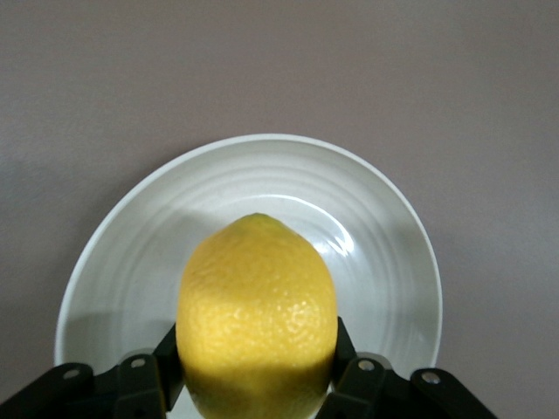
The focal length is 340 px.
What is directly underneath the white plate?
A plain grey-brown surface
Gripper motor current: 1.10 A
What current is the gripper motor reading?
1.10 A
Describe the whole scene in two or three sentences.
A yellow lemon is between the two black fingers of a gripper. Behind it is a shiny white plate with faint circular ridges, resting on a plain grey-brown surface.
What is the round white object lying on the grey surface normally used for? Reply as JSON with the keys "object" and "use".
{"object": "plate", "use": "serving or holding food"}
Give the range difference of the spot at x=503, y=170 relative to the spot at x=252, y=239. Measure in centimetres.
13.0 centimetres.
